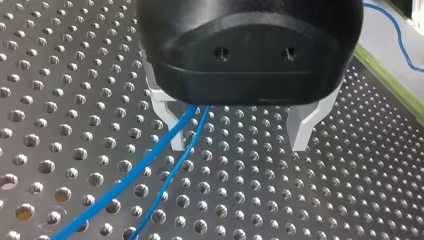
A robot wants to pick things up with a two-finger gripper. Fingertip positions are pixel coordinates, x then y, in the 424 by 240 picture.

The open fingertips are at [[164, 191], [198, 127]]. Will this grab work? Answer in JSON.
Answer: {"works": false, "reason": "blocked"}

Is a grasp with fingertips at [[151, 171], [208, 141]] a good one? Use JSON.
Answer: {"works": false, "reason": "blocked"}

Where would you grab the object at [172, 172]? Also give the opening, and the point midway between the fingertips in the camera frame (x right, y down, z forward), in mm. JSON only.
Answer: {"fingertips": [[176, 175], [188, 138]], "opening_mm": 34, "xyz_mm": [-23, 19, 217]}

